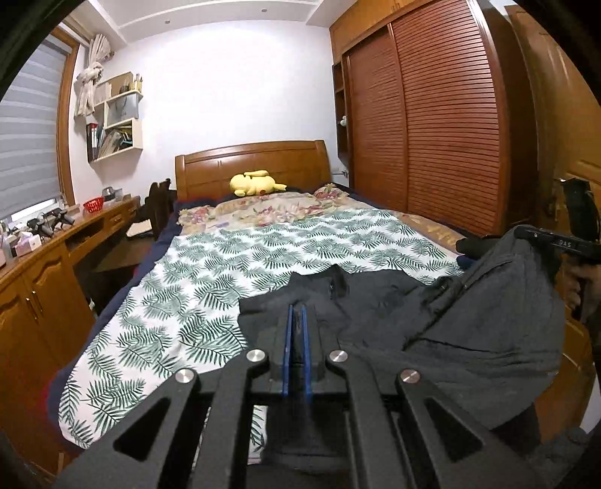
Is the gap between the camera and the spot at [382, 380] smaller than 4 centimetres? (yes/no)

no

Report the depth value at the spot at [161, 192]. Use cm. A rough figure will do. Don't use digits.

one hundred thirty centimetres

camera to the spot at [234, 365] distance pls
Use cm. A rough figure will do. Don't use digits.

seven centimetres

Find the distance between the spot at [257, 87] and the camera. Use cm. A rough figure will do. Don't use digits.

one hundred eighty centimetres

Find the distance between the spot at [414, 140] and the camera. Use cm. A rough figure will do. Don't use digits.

one hundred thirteen centimetres

